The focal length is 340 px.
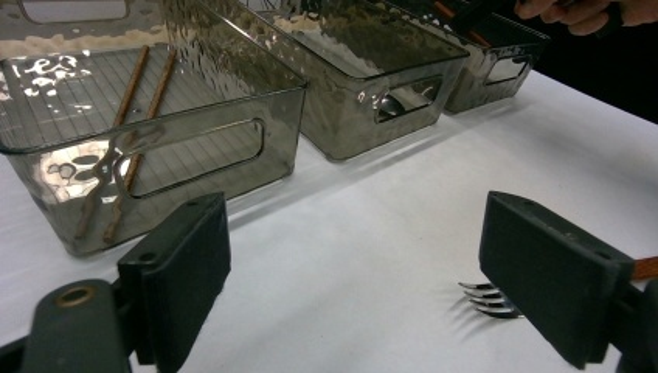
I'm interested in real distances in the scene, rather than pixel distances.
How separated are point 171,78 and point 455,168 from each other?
286mm

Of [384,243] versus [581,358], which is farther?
[384,243]

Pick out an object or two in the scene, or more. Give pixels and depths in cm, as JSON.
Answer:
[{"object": "fork tines", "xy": [486, 299], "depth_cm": 20.5}]

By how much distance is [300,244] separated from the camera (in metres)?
0.214

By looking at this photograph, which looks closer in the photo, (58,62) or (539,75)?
(58,62)

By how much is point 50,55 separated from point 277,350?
358mm

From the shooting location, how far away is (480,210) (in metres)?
0.269

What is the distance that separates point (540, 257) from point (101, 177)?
17.8 centimetres

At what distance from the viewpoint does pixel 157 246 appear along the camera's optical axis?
0.230 feet

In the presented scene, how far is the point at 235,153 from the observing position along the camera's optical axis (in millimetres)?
265

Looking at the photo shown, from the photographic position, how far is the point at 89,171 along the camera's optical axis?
0.502 ft

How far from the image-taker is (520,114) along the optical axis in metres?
0.417

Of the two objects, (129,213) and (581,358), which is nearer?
(581,358)

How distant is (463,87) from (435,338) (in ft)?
0.878

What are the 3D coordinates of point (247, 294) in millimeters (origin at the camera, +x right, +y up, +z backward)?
(-44, -59, -184)

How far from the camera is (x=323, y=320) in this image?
180 mm

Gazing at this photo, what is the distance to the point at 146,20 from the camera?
358 millimetres

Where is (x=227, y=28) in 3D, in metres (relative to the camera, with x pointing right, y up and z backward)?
(-0.079, 0.125, -0.266)
